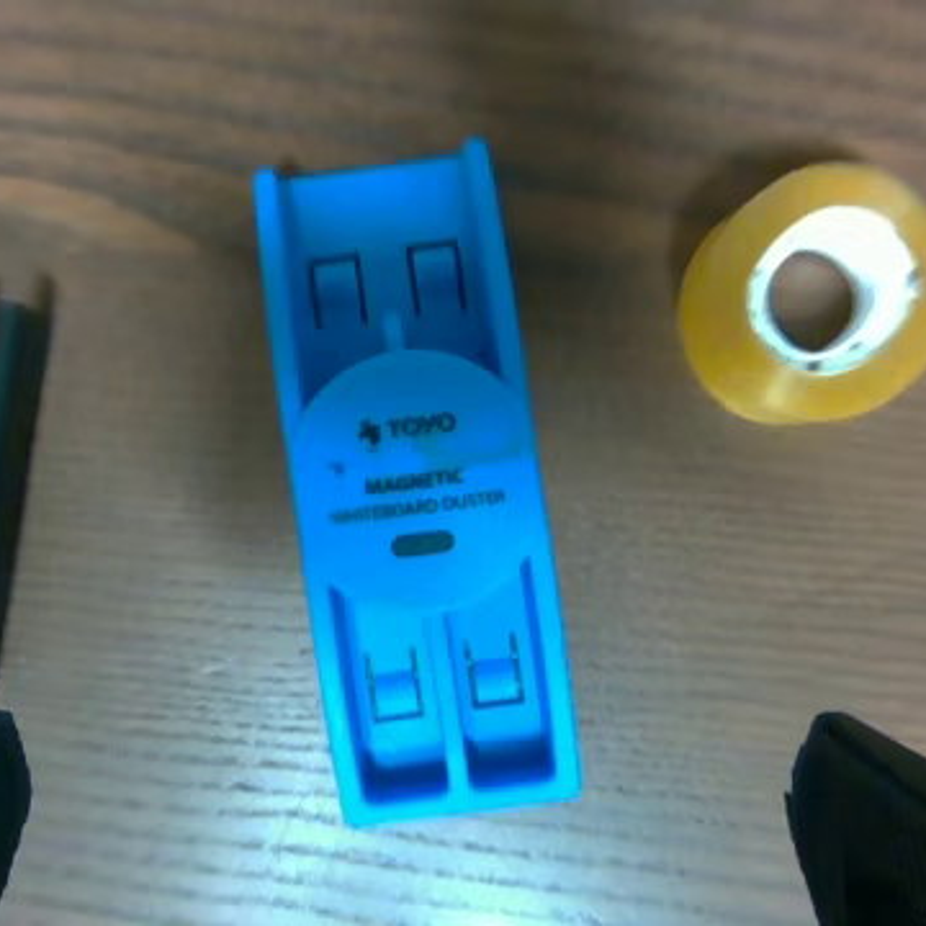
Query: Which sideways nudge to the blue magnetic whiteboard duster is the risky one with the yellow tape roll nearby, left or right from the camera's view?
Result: right
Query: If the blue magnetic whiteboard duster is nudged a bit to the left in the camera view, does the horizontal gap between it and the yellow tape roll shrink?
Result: no
